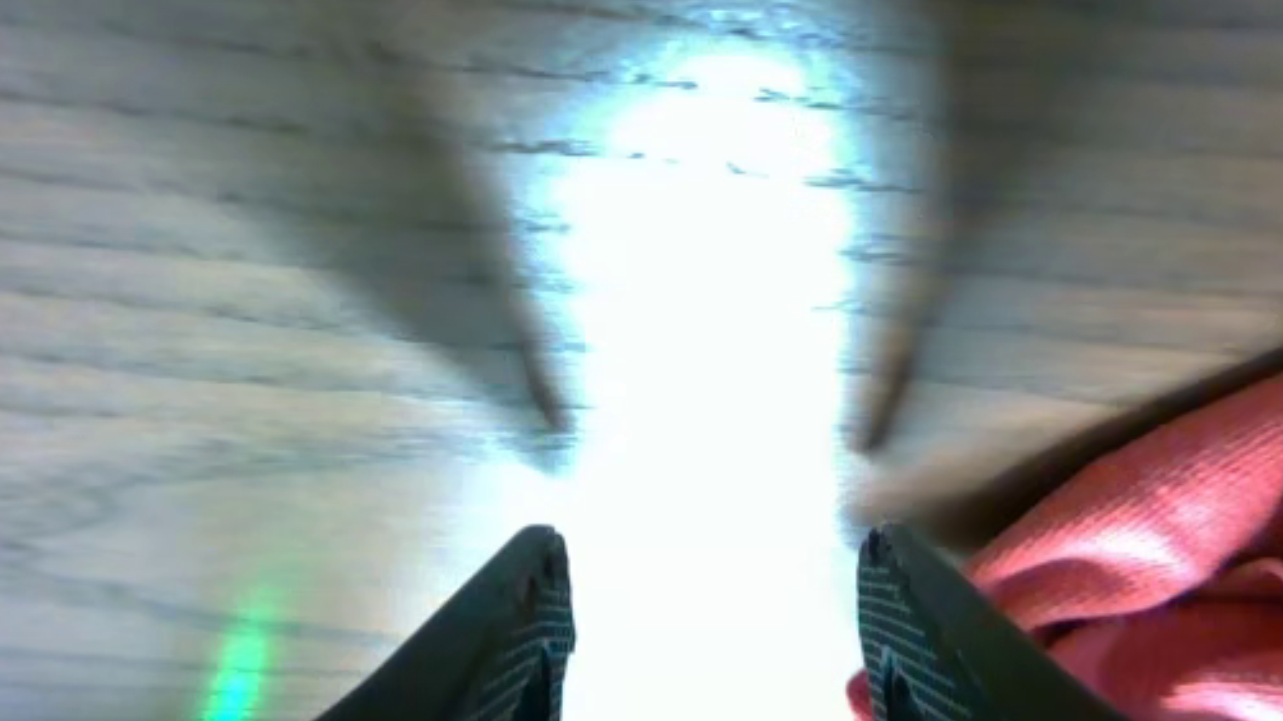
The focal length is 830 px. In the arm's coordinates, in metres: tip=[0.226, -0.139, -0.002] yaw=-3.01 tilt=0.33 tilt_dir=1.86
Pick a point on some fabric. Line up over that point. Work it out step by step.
Fabric: pixel (1261, 576)
Going straight down, the gripper lands at: (701, 485)
Offset right in the picture ~ 0.066 m
Offset up in the picture ~ -0.003 m
Picture right, in the arm's axes = (cos(yaw), sin(yaw)) = (cos(-3.01), sin(-3.01)) = (-0.991, -0.131)
Picture up, in the arm's axes = (-sin(yaw), cos(yaw)) = (0.131, -0.991)
Move = offset right * picture right + offset up * picture up = 0.066 * (-0.991, -0.131) + (-0.003) * (0.131, -0.991) = (-0.066, -0.006) m
Goal = tip + move = (0.226, -0.139) + (-0.066, -0.006) = (0.160, -0.145) m
Length of the move = sqrt((-0.066)**2 + (-0.006)**2) = 0.066 m
Lined up to begin with (within 0.02 m)? 0.066 >= 0.02, so no
